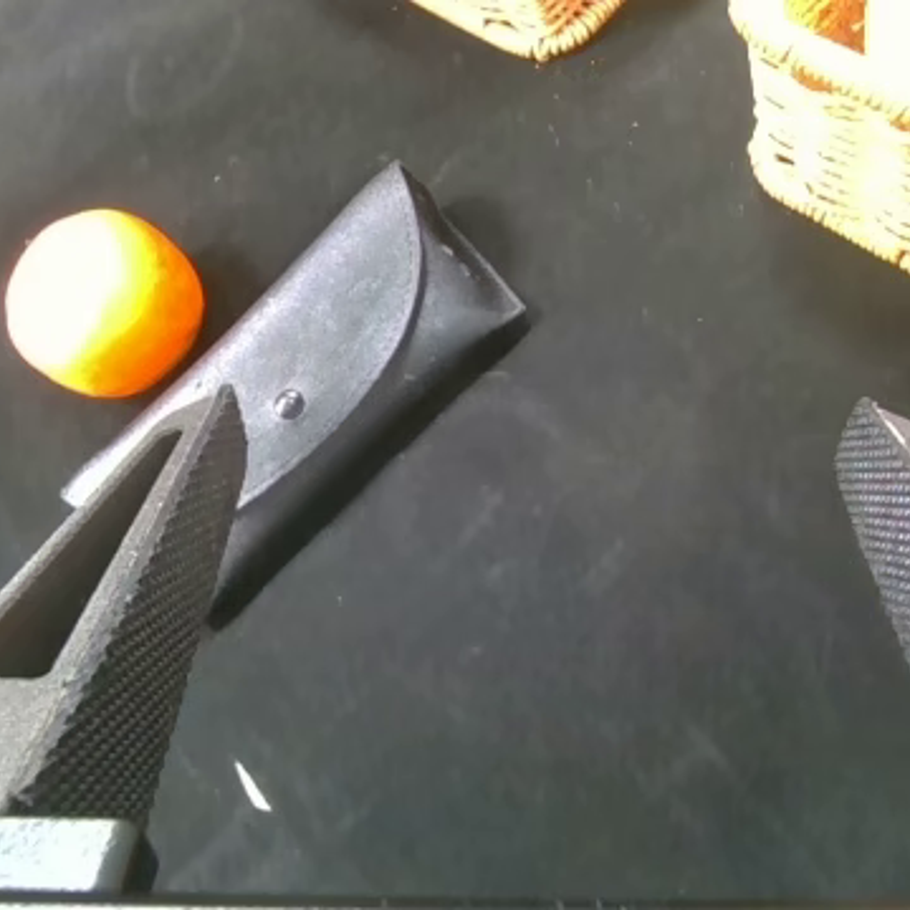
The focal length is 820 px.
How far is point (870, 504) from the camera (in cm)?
11.9
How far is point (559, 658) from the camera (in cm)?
24.1
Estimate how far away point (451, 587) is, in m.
0.262
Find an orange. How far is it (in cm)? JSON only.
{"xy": [107, 294], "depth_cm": 31.1}
